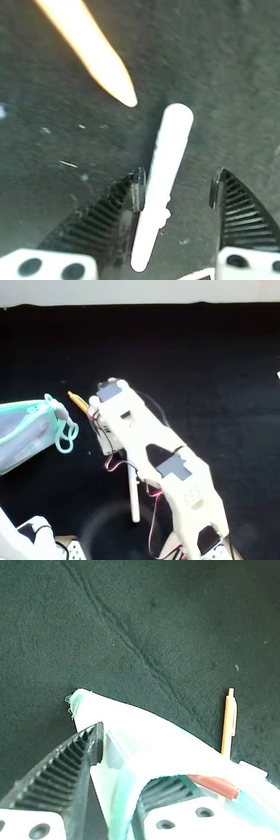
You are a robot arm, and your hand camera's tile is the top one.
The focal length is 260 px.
Measured from the camera, the closer of point (136, 57) and the white pen at (163, 169) is point (136, 57).
The camera depth at point (65, 256) is 8 centimeters.
In this photo, of point (198, 109) and point (186, 178), the more distant one is point (186, 178).
Along the camera's viewing axis, point (274, 145) is 14 centimeters out.
The camera sees point (229, 78) at a depth of 12 centimeters.
